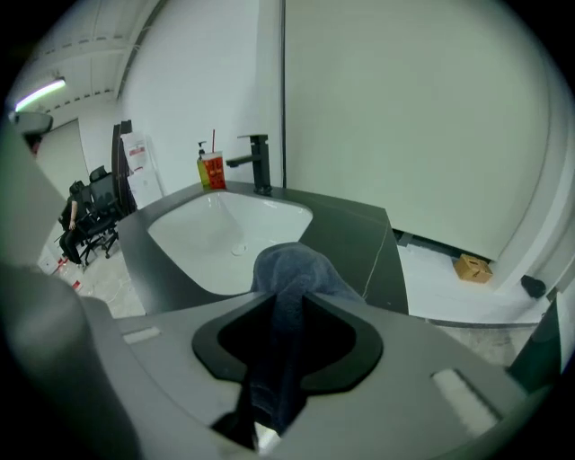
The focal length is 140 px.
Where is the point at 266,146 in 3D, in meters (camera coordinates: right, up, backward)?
(-0.074, 0.237, -0.357)

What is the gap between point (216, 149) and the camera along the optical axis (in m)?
0.611

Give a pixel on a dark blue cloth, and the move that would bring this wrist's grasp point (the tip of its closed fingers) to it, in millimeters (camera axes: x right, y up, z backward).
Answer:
[285, 269], offset (2, 19, -3)

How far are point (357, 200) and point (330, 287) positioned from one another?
2.028 feet

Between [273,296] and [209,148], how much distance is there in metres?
0.853

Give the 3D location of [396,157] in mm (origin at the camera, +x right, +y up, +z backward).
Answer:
(430, 289, -437)

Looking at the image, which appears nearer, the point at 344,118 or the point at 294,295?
the point at 294,295

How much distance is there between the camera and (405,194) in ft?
1.614

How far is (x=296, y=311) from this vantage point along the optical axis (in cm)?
9.5

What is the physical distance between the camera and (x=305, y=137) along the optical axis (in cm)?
56.1

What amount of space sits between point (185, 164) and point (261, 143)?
864 mm

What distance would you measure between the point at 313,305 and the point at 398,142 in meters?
0.650

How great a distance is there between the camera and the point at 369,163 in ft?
1.655

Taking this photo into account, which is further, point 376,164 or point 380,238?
point 376,164

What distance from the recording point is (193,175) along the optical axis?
0.814 metres

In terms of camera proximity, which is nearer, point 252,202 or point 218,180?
point 252,202

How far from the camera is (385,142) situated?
1.398ft

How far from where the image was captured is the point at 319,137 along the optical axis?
20.99 inches
